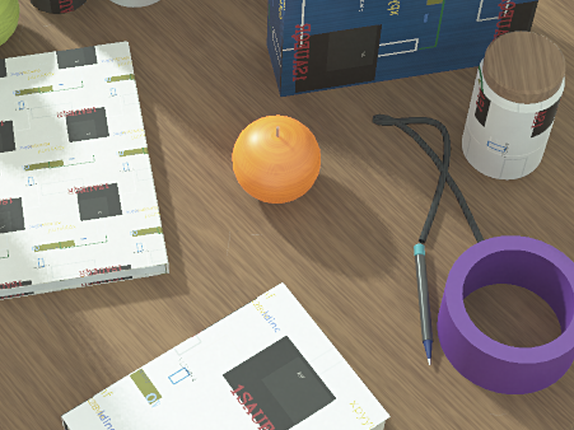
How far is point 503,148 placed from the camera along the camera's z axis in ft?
3.43

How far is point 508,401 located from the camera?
38.92 inches

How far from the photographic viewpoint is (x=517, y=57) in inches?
39.69

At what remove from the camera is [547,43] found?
1016 millimetres

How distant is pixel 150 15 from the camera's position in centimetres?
116.2

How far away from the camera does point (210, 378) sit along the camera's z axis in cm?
95.7

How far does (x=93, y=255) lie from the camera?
102.3 centimetres

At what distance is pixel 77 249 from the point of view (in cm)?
102.5

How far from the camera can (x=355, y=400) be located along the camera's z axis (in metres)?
0.95
